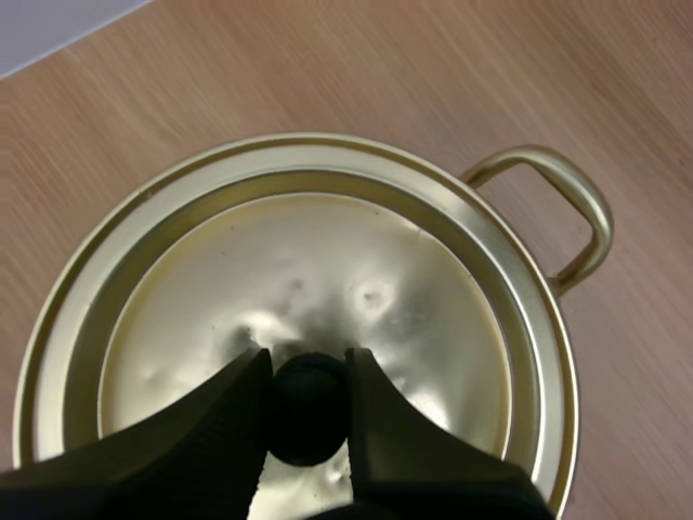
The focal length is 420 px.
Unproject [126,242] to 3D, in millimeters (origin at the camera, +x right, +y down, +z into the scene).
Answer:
(-72, -5, 132)

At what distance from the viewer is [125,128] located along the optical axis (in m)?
0.227

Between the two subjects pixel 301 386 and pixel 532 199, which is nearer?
pixel 301 386

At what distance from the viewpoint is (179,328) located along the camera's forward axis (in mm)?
138

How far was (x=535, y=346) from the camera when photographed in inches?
5.48

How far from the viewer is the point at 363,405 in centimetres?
8.3

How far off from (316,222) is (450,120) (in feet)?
0.434

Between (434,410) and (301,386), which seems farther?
(434,410)

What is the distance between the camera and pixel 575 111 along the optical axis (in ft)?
0.798

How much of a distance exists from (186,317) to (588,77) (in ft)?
0.842

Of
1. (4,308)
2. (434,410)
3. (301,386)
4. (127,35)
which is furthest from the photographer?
(127,35)

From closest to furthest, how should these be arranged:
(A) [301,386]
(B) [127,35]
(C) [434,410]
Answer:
(A) [301,386] < (C) [434,410] < (B) [127,35]

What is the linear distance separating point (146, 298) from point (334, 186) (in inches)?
2.86

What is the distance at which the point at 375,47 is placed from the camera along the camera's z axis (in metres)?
0.244

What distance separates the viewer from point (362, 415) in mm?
79

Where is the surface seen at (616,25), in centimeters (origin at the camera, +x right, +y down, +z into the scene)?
(16.1, -14.3, 25.5)

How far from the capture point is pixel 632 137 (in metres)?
0.242

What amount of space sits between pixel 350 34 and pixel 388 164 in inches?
5.63

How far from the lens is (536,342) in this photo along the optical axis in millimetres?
139

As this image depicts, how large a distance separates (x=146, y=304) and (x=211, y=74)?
15.4 cm

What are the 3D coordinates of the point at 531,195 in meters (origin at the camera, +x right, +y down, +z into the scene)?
(0.098, -0.035, 0.232)

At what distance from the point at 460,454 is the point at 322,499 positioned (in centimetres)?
8.8
